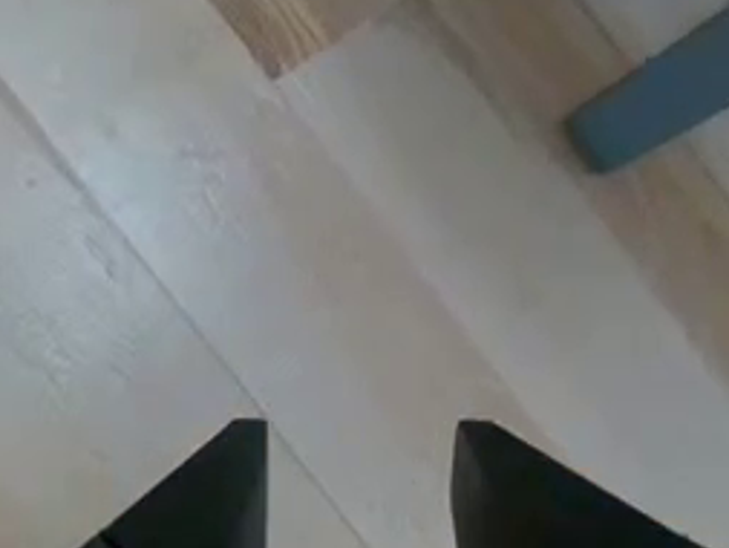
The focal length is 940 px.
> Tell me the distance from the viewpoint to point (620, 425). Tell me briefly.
It's 19.9 cm away.
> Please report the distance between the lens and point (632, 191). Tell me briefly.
Approximately 21.6 cm.
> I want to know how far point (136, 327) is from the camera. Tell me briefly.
I'd estimate 16.3 cm.
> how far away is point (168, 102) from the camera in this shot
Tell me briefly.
Roughly 17.5 cm from the viewpoint.
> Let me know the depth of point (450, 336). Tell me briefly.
18.8 cm or so.
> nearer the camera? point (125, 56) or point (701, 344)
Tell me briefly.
Point (125, 56) is nearer the lens.
